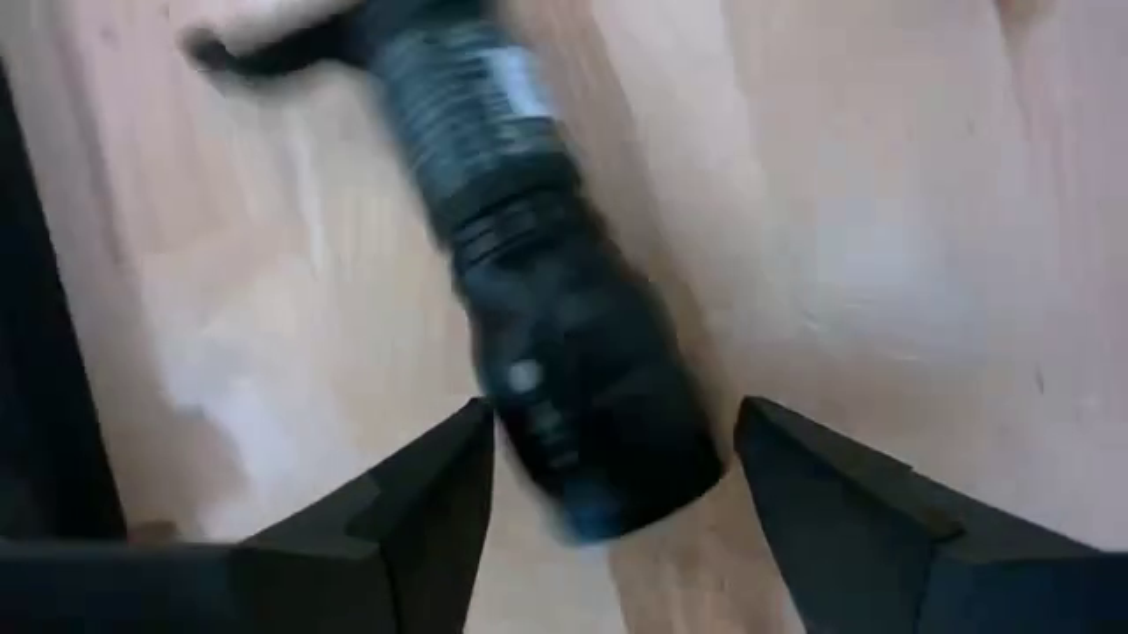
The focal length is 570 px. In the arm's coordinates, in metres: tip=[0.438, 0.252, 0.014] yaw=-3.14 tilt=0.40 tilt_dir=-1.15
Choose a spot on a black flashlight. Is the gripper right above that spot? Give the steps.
Black flashlight: at (549, 344)
Where the gripper would land: (621, 421)
Offset right in the image ≈ -0.010 m
Offset up in the image ≈ 0.015 m
Image right, in the arm's axes = (cos(yaw), sin(yaw)) = (cos(-3.14), sin(-3.14)) = (-1.000, -0.002)
Image up, in the arm's axes = (-sin(yaw), cos(yaw)) = (0.002, -1.000)
Move = offset right × image right + offset up × image up = -0.010 × (-1.000, -0.002) + 0.015 × (0.002, -1.000) = (0.010, -0.015) m
New position = tip + move = (0.438, 0.252) + (0.010, -0.015) = (0.448, 0.237) m
Distance to move = √(0.010² + (-0.015)²) = 0.018 m
Lined up (within 0.02 m)? 0.018 < 0.02, so yes
